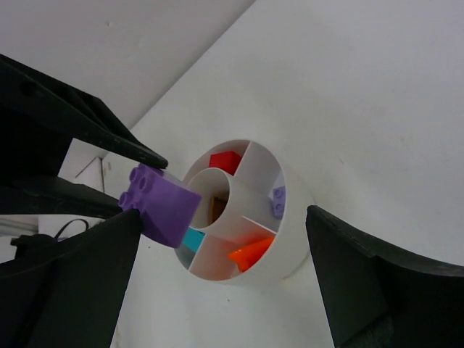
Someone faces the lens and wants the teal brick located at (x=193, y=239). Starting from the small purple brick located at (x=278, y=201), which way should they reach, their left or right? right
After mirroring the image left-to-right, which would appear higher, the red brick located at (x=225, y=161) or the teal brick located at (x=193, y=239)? the red brick
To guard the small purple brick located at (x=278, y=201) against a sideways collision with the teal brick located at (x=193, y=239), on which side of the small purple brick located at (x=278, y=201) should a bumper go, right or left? left
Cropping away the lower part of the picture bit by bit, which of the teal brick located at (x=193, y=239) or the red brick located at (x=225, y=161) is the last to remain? the red brick
